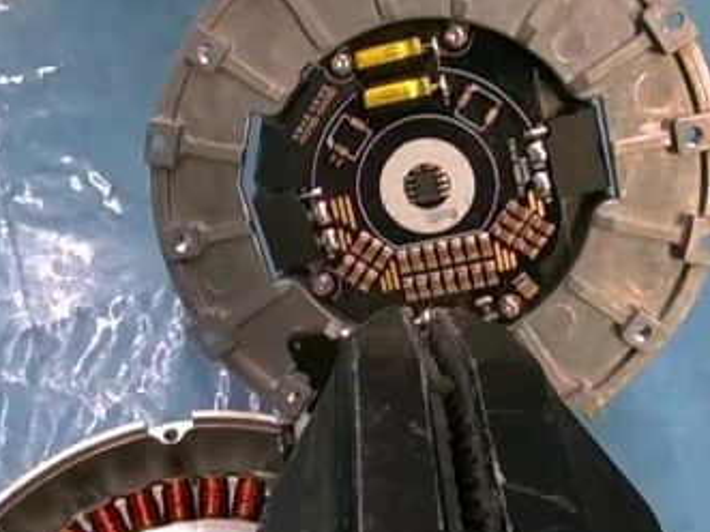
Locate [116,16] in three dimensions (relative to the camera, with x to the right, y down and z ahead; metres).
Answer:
(-0.078, -0.082, 0.274)

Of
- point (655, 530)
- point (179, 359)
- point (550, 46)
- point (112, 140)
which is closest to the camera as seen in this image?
point (655, 530)

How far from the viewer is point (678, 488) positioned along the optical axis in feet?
0.608

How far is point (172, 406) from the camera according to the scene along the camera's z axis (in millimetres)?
187

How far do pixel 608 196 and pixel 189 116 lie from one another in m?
0.071

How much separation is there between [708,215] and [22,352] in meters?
0.147

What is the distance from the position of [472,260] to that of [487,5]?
0.138 ft

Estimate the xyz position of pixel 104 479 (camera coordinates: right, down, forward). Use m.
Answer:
(-0.045, 0.038, 0.149)

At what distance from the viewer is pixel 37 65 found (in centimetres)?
25.6

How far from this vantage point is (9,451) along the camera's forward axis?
17.6 centimetres

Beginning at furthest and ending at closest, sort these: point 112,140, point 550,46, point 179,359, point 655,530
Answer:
point 112,140 > point 179,359 > point 550,46 > point 655,530

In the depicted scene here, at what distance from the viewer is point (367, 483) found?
0.066 meters

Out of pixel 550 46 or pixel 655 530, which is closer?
pixel 655 530

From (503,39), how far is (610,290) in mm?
45

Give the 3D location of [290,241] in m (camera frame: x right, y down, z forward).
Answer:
(-0.011, -0.004, 0.147)

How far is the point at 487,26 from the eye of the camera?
5.28 inches

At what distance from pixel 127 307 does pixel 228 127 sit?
7.7 centimetres

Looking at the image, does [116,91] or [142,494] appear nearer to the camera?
[142,494]

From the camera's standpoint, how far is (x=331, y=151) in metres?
0.144

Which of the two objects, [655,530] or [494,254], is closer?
[655,530]

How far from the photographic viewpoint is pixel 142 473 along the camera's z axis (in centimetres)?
15.2

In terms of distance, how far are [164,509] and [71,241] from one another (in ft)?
0.299

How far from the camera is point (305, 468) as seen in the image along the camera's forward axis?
0.073 meters
